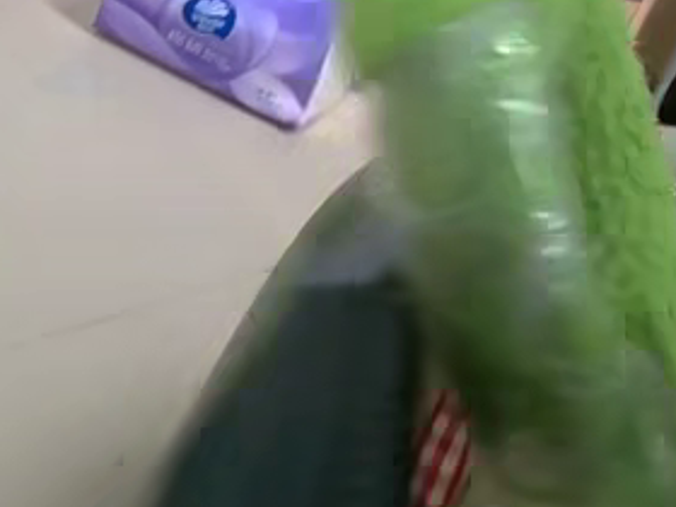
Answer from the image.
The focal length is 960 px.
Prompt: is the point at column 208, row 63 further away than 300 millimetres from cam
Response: Yes.

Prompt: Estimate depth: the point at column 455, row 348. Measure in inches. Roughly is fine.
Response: 3 inches.

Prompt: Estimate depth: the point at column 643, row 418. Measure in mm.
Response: 84 millimetres.

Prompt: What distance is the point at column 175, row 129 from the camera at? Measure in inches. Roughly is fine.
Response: 18 inches.

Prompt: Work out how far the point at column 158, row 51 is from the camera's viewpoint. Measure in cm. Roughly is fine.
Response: 49 centimetres.

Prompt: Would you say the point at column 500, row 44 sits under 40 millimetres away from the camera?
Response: No.

